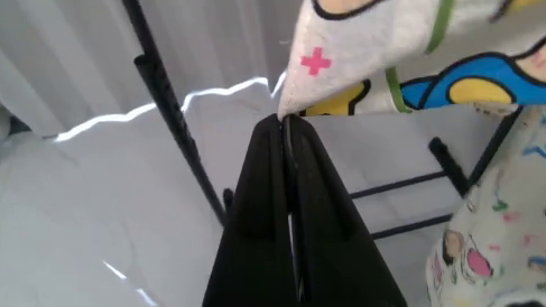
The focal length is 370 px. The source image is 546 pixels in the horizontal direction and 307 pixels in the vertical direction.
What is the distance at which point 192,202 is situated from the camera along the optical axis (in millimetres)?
1231

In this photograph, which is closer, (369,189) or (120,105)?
(369,189)

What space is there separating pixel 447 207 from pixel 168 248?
868 millimetres

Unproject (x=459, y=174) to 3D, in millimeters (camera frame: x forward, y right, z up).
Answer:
(1177, 582, -64)

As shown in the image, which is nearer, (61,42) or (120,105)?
(61,42)

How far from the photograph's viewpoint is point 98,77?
1316mm

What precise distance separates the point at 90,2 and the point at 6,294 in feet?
3.148

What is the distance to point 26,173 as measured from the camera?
4.426 ft

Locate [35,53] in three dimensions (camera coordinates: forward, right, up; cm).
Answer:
(116.3, -80.5, 34.0)

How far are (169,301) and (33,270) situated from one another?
492 millimetres

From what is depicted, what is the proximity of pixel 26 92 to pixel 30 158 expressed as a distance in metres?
0.290

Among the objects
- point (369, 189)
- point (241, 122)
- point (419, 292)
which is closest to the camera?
point (419, 292)

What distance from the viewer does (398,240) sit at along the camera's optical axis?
109.8 cm

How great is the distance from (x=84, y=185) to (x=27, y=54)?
0.494 m

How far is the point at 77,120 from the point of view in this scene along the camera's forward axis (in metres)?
1.440

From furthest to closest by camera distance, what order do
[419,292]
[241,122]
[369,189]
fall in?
[241,122] > [369,189] > [419,292]

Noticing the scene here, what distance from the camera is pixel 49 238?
47.22 inches

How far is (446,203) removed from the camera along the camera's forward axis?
3.778 ft

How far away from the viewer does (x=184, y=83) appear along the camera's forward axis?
4.758 feet

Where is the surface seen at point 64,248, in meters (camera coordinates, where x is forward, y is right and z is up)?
(1.178, -0.694, -0.316)

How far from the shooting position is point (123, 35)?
3.915ft

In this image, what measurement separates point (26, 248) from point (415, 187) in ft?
4.277

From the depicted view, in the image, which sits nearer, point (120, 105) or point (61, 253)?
point (61, 253)
